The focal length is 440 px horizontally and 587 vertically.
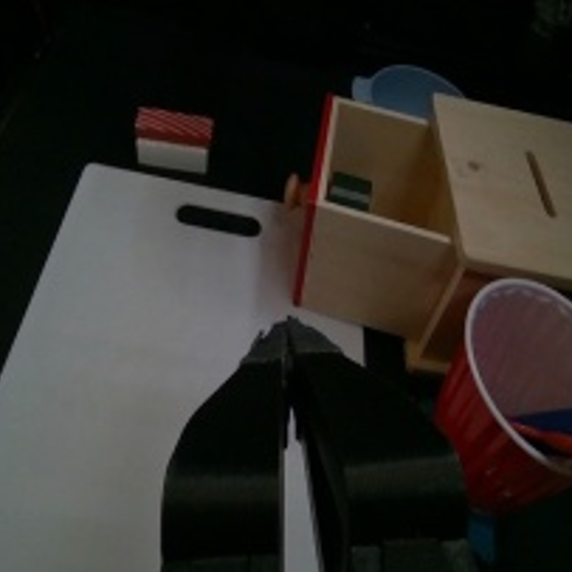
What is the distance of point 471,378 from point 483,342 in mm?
60

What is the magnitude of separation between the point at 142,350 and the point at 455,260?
236mm

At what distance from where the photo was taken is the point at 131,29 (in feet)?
1.92

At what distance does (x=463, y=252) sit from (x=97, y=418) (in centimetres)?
26.4

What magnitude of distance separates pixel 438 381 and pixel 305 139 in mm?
258

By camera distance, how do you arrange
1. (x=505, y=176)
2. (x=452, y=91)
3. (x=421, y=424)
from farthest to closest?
(x=452, y=91), (x=505, y=176), (x=421, y=424)

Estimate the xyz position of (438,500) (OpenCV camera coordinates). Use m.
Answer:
(0.025, 0.026, 0.072)

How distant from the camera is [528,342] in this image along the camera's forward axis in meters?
0.31

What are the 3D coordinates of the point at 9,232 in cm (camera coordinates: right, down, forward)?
(-24.0, -3.5, 37.1)

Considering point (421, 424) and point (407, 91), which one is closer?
point (421, 424)

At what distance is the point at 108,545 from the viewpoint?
0.854 ft

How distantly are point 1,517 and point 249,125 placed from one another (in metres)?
0.38

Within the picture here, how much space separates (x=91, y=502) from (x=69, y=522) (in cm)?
1.5

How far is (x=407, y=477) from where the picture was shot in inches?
2.88

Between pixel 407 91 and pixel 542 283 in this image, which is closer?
pixel 542 283

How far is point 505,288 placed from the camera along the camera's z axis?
0.29m

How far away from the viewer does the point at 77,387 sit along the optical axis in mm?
310

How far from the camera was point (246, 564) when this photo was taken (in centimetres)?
7.1

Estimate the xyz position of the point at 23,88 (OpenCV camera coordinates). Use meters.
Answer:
(-0.294, -0.166, 0.481)

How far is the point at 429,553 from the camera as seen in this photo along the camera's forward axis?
0.07m

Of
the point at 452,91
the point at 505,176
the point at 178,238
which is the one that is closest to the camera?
the point at 505,176

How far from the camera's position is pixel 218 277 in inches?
15.25

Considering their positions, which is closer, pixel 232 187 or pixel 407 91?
pixel 232 187
